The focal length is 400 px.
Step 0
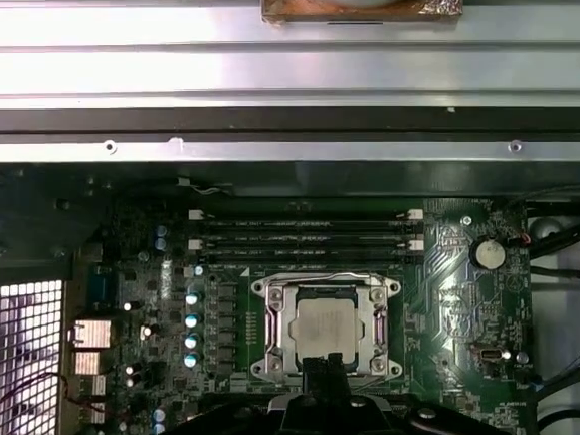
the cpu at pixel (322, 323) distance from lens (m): 0.27
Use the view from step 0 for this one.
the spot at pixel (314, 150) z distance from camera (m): 0.13
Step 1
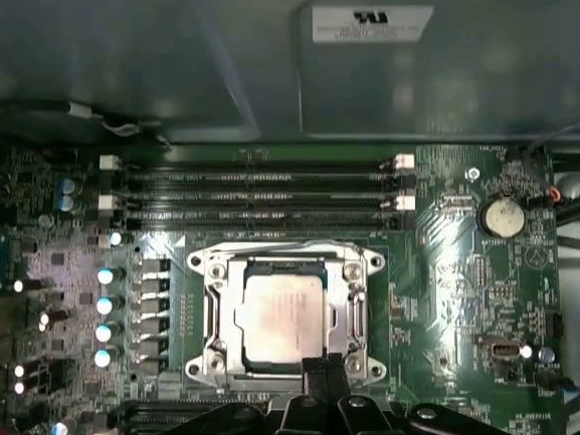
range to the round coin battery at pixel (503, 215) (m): 0.20
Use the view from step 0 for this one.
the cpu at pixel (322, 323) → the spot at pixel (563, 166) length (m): 0.17
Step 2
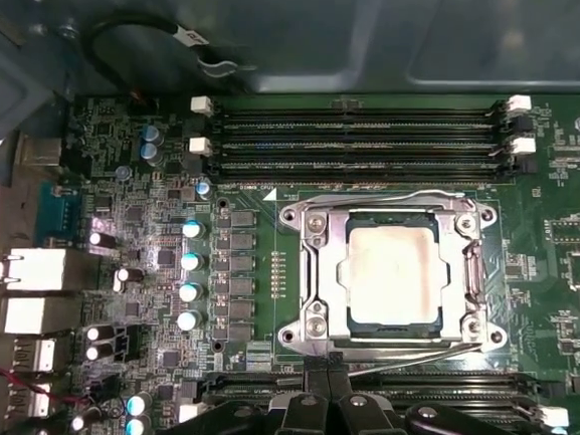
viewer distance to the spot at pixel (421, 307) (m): 0.17
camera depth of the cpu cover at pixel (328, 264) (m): 0.18
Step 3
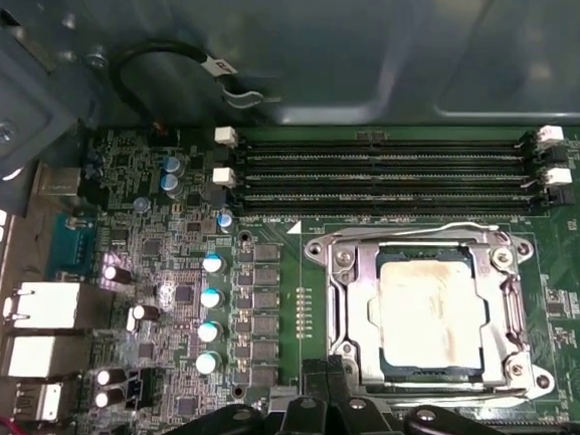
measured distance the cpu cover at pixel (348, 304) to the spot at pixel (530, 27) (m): 0.12
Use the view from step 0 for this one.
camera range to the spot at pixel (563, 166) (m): 0.14
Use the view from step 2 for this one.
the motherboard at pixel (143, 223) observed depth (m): 0.19
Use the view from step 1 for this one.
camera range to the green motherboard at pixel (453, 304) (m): 0.20
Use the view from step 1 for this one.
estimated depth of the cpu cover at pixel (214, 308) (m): 0.20
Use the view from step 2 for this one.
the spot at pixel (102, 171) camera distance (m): 0.20
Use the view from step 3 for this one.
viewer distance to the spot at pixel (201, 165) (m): 0.19
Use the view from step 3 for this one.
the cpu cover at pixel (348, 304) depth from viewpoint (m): 0.17
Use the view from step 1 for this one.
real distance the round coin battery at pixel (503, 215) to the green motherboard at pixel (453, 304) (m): 0.05
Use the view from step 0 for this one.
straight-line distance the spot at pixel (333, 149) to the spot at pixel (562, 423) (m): 0.28
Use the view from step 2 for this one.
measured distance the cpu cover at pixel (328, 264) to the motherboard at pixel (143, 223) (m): 0.09
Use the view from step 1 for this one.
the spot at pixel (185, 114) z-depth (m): 0.18
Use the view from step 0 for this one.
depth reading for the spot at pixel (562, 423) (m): 0.27
